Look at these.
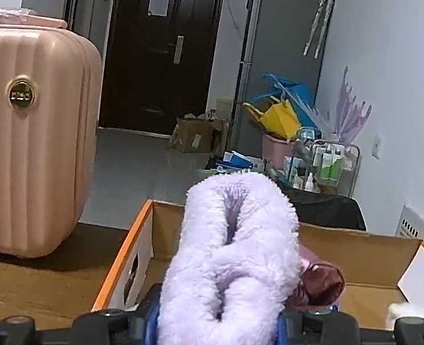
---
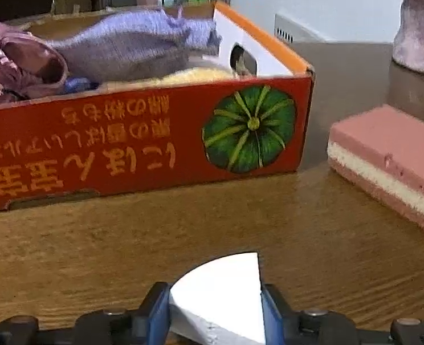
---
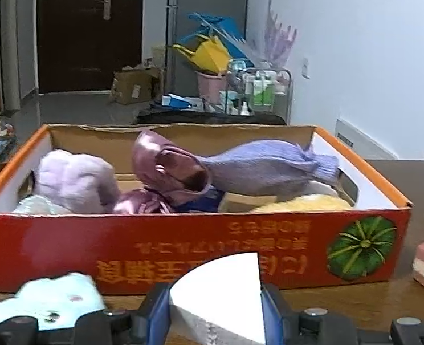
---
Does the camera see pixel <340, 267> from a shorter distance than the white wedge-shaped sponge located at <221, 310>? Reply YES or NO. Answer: NO
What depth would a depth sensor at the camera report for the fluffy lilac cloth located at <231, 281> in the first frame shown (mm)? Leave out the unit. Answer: 127
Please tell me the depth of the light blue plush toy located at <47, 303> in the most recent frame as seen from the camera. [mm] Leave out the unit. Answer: 231
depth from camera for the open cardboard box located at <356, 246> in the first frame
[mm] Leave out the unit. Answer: 460
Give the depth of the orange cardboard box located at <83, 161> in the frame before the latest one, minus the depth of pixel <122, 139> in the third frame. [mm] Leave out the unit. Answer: -250
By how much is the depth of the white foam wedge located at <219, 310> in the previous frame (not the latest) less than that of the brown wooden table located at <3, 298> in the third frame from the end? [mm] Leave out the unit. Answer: 211
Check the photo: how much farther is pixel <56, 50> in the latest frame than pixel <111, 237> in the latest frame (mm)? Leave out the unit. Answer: 4068
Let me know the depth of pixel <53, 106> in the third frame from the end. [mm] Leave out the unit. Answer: 359
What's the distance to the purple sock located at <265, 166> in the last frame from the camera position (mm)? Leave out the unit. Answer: 342
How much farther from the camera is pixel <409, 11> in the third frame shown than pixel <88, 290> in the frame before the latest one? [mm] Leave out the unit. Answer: 843
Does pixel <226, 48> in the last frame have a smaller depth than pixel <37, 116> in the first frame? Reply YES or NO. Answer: NO
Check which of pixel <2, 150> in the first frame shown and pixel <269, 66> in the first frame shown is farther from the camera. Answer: pixel <269, 66> in the first frame shown
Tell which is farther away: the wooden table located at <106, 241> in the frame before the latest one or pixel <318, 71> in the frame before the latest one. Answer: pixel <318, 71> in the frame before the latest one
